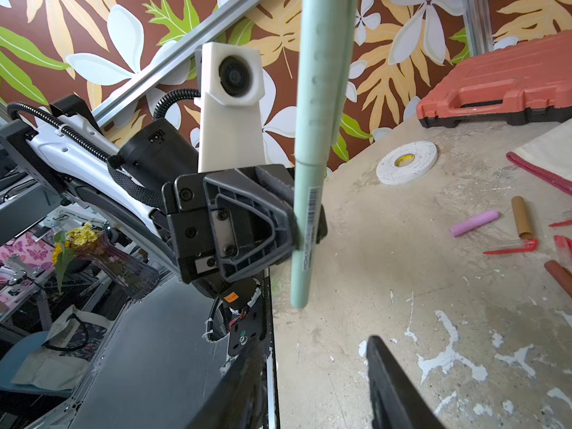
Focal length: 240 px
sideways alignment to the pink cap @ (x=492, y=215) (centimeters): right by 23.1
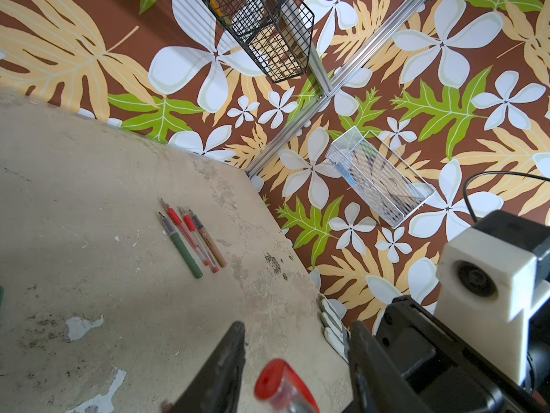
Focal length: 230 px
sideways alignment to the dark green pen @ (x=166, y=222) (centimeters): left by 21.4
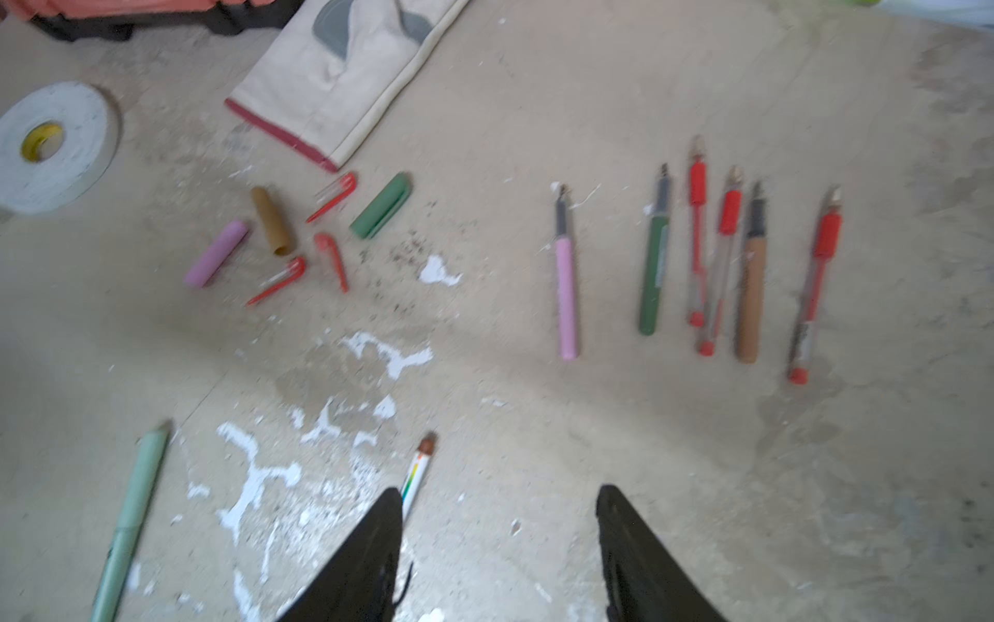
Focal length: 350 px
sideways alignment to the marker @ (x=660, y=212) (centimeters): right by 11.6
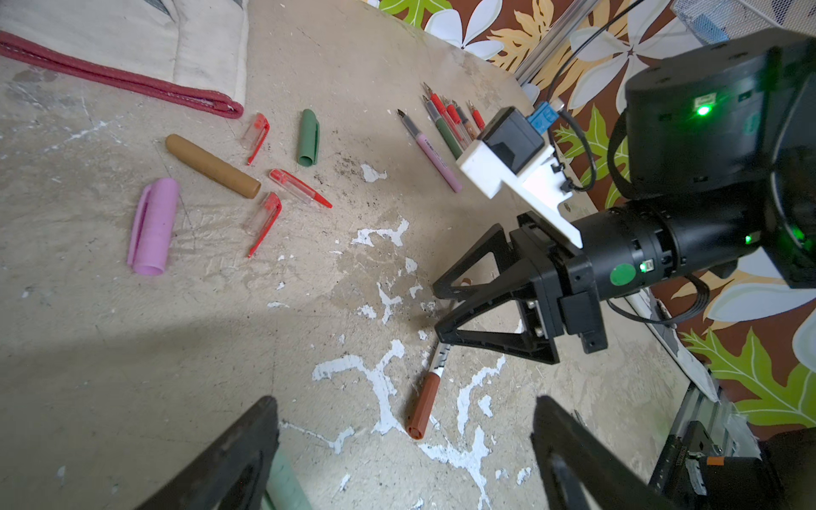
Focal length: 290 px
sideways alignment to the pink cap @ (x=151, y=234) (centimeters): left by 14.2
